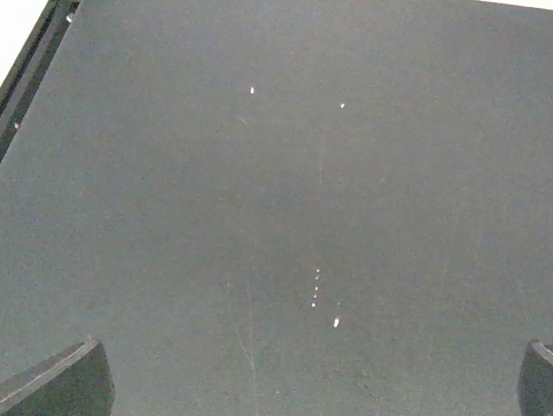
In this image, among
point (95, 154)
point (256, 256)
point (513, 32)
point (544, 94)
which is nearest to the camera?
point (256, 256)

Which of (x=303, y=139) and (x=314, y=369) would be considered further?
(x=303, y=139)

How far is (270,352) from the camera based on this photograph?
1.016ft

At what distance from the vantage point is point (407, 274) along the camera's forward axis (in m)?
0.339

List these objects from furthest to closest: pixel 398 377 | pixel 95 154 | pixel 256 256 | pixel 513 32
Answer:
pixel 513 32, pixel 95 154, pixel 256 256, pixel 398 377

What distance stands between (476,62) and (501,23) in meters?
0.078

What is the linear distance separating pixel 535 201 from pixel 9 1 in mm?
551

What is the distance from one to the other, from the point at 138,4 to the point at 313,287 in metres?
0.357

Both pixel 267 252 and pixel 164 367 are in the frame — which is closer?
pixel 164 367

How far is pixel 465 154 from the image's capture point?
15.57 inches

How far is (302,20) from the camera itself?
0.478 metres

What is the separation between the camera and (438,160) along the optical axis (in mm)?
392

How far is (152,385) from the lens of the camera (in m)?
0.299

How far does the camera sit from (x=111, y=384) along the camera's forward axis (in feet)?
0.325

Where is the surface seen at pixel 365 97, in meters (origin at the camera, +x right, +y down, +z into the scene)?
(0.086, -0.106, 0.426)

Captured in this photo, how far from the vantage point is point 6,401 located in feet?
0.229

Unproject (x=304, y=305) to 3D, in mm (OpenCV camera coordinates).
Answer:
(21, 71, 326)

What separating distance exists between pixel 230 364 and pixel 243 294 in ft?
0.164

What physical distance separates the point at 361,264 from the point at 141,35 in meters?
0.318

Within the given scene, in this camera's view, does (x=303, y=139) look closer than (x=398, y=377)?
No

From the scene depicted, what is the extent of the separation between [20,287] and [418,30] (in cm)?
44.2

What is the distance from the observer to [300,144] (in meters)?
0.398

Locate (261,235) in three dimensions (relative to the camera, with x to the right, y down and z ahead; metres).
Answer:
(-0.011, 0.021, 0.354)
